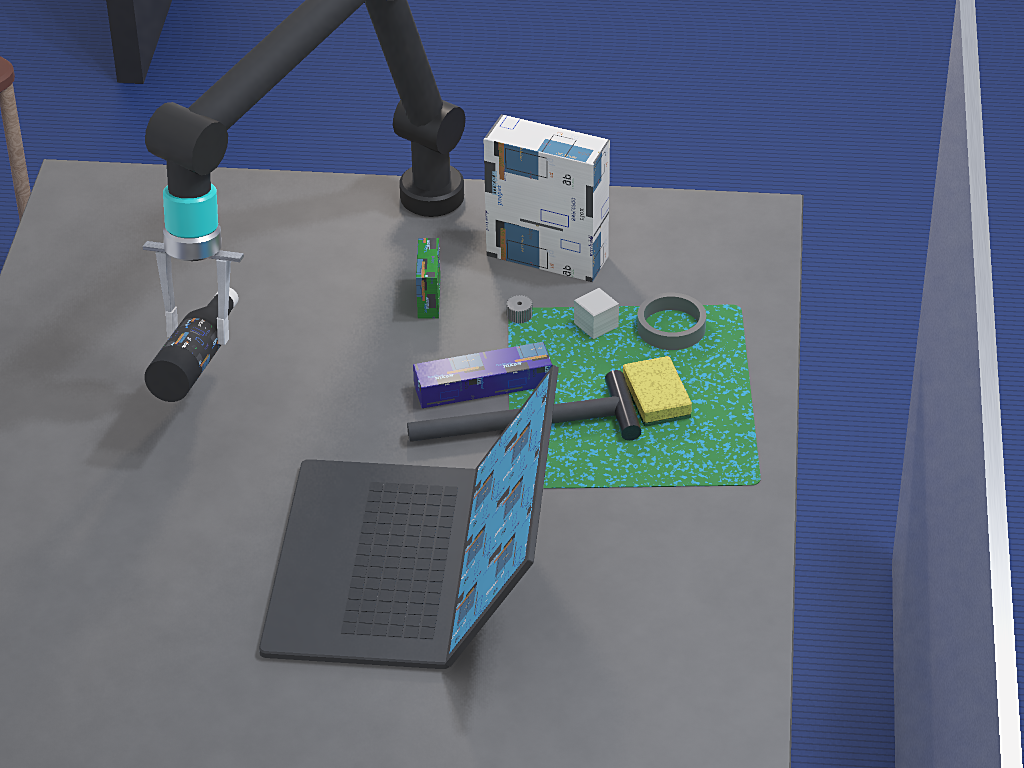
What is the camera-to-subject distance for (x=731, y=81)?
17.546ft

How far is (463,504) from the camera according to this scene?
3.358 metres

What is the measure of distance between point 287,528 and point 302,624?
0.167m

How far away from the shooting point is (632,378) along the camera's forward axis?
3509mm

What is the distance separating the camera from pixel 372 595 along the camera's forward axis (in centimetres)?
324.0

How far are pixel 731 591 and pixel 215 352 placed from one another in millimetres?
743

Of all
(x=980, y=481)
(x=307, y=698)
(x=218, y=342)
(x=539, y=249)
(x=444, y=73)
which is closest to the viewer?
(x=980, y=481)

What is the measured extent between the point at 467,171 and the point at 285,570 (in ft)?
6.481

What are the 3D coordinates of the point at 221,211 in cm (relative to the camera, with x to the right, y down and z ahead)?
(-41.7, -24.8, 383.6)

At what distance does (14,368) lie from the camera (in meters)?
3.584

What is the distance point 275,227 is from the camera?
3806 mm

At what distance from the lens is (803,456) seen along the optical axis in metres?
4.522

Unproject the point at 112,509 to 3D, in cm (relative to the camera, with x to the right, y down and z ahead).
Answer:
(-50.5, 15.9, 337.7)

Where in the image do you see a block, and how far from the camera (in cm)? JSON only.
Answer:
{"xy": [596, 313], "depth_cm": 358.4}

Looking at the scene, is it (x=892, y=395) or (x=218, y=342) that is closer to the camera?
(x=218, y=342)

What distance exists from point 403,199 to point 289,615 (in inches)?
32.34

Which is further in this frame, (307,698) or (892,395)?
(892,395)

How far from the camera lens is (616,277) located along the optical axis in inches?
146.13
